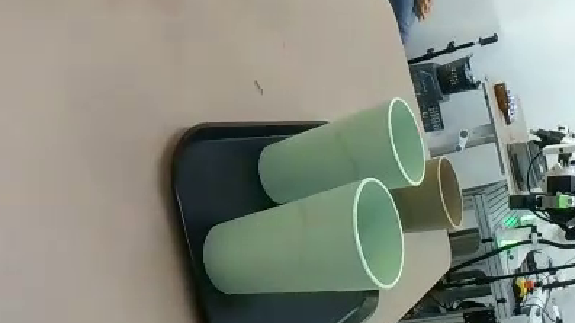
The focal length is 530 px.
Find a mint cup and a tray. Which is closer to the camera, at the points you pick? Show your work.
Mint cup: pixel (305, 240), depth ≈ 38.7 cm
Tray: pixel (219, 160), depth ≈ 47.3 cm
Comparison: 38.7 < 47.3
Closer: mint cup
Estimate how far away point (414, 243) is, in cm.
89.3
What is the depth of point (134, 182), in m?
0.38
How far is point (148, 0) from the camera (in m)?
0.41
